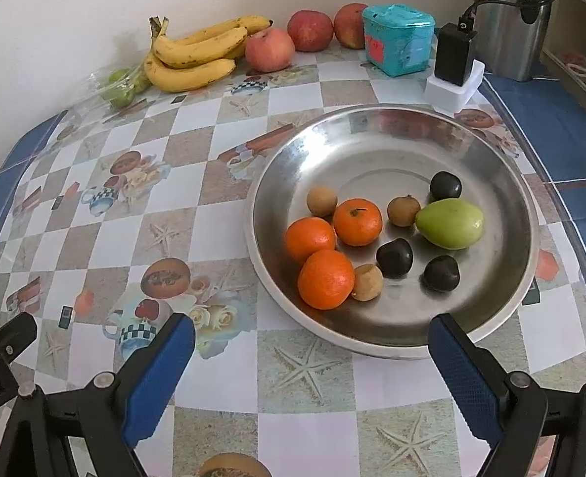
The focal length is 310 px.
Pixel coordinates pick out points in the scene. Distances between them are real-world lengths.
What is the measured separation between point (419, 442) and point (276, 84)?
1.390 feet

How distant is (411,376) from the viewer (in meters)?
0.180

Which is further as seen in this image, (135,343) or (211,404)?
(135,343)

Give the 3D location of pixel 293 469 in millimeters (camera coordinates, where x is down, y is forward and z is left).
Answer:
(153, 159, 2)

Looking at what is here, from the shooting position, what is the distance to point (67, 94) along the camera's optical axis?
1.702ft

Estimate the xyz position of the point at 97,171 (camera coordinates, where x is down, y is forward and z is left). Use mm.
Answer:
(-95, 365, 284)

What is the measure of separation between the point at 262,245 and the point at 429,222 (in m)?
0.125

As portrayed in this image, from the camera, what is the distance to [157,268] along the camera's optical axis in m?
0.261

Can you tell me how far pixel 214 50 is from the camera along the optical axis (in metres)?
0.379

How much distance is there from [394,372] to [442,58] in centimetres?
32.2

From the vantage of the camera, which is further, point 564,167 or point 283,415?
point 564,167

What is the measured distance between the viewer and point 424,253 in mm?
223

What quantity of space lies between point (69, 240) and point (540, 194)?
0.535 m

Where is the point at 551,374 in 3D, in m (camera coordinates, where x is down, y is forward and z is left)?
(0.105, 0.149, -0.193)

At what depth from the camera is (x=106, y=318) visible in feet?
0.792

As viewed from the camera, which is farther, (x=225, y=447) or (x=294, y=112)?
(x=294, y=112)

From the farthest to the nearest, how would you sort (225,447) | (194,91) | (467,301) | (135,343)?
(194,91), (135,343), (467,301), (225,447)

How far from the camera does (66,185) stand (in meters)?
0.370

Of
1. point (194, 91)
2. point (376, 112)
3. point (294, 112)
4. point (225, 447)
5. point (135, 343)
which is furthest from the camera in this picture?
point (194, 91)

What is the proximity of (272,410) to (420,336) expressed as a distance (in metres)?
0.113

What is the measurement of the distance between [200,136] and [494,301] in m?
0.350

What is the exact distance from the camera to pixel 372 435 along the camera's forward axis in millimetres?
164

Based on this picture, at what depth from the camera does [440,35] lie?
0.809 ft
